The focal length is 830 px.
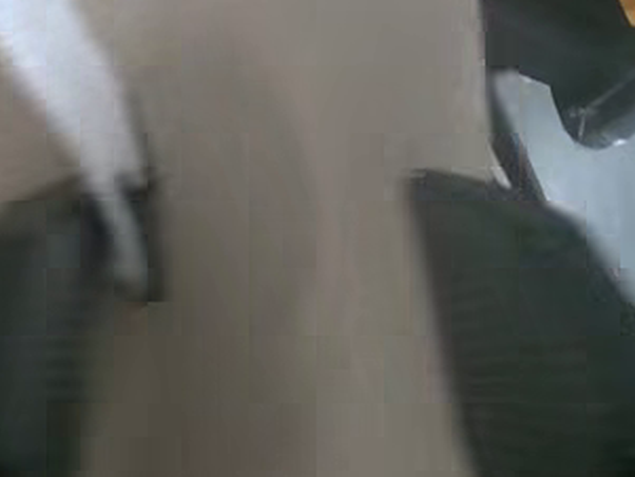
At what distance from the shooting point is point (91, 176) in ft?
0.293

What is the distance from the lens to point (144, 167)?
96 mm

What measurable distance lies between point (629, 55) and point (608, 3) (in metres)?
0.058

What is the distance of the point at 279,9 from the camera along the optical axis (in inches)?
4.87

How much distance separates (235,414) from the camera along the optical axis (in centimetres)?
9.1

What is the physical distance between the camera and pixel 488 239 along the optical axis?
0.083 metres

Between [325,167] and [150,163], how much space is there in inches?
1.01

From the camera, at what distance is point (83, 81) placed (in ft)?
0.311

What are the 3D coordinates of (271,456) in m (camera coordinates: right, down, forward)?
(-0.005, 0.023, 0.091)

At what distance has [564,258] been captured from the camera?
0.264ft

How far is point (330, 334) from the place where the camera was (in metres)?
0.102

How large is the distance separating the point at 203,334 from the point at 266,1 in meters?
0.055

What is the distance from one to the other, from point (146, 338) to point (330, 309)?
23 millimetres

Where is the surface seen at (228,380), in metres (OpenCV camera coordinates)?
(-0.010, 0.016, 0.093)

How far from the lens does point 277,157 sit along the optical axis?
0.359 ft

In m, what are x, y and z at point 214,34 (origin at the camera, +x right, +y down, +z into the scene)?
(-0.014, -0.028, 0.114)

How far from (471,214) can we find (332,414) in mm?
28
